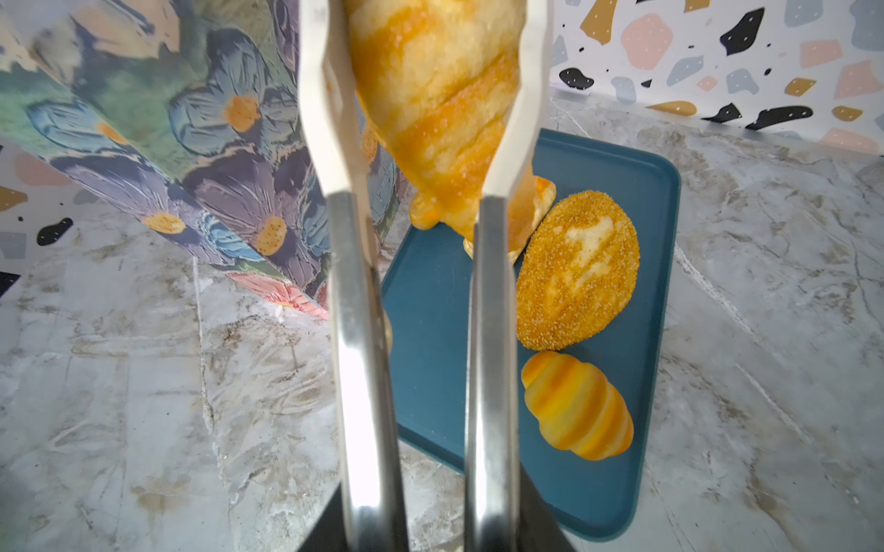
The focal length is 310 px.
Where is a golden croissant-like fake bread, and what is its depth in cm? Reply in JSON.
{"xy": [575, 403], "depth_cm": 23.5}
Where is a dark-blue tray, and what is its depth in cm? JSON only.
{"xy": [590, 491], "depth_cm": 25.1}
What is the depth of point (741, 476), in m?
0.249
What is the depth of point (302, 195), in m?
0.219
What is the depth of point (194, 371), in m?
0.334
